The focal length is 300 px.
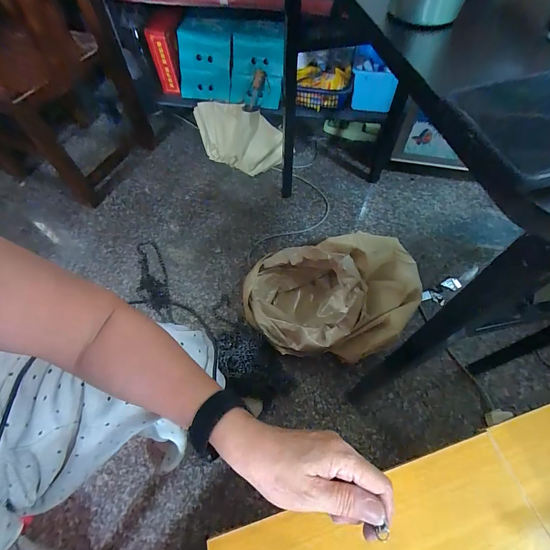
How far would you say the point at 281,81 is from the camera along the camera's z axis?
45.52 inches

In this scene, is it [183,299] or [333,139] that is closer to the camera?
[183,299]

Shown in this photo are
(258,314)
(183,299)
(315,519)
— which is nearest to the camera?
(315,519)

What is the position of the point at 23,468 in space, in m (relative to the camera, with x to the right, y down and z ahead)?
(-0.315, 0.243, 0.380)

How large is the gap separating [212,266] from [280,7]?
0.85 m

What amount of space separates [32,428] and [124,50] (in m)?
1.54

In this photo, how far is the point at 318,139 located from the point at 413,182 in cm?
44.7

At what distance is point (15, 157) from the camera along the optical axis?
113.9 centimetres

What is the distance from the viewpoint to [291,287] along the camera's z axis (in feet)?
3.11

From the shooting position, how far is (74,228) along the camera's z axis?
112.6 cm

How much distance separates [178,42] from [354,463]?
1.48 meters

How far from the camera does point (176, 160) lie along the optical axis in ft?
4.26

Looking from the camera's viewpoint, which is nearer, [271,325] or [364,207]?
[271,325]

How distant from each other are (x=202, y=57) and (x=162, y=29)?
15.9 centimetres

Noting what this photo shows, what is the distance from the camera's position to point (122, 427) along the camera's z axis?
0.39 metres

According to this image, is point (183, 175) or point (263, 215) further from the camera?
point (183, 175)

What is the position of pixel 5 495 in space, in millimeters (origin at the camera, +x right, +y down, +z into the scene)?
(-326, 267, 367)

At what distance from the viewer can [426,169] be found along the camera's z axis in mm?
1130

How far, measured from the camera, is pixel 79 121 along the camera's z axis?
4.441ft

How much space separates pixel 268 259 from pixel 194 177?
1.872ft

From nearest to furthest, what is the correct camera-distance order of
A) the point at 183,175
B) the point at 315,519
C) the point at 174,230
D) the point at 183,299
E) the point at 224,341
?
the point at 315,519 → the point at 224,341 → the point at 183,299 → the point at 174,230 → the point at 183,175

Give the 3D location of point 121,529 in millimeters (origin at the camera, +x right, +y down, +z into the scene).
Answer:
(-341, 563, 672)

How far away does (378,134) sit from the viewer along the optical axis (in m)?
1.26
